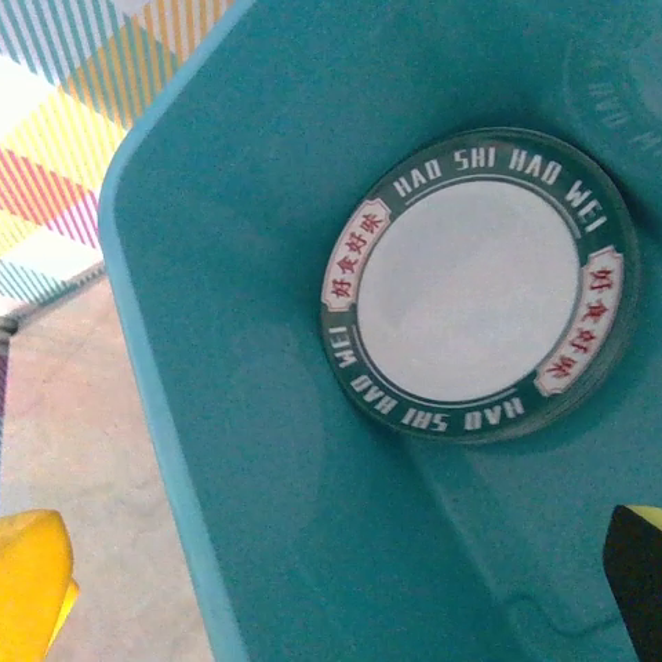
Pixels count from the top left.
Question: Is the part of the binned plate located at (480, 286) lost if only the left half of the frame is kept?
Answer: Yes

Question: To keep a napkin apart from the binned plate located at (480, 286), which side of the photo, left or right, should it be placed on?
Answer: Left

